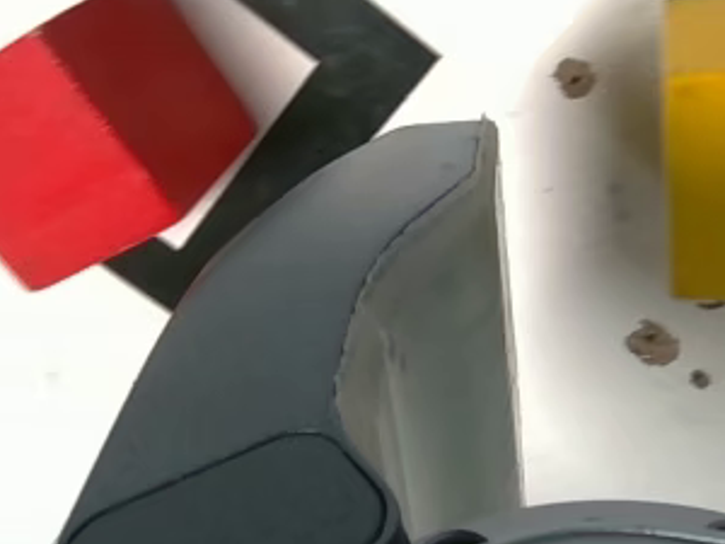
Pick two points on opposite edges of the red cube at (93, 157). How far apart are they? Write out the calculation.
Physical size ≈ 3.9 cm
Edges: (16, 41), (148, 238)
Size in the image = sqrt((148 - 16)^2 + (238 - 41)^2) = 237 px
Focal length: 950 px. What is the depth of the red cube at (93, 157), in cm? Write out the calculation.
Distance from the camera = focal length * physical size / size in the image = 950 * 3.9 / 237 = 15.6 cm
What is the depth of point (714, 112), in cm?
14.0
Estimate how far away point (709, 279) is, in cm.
15.4
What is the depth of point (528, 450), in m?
0.234
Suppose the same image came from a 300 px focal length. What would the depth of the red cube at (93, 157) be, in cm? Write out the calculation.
Distance from the camera = focal length * physical size / size in the image = 300 * 3.9 / 237 = 4.9 cm
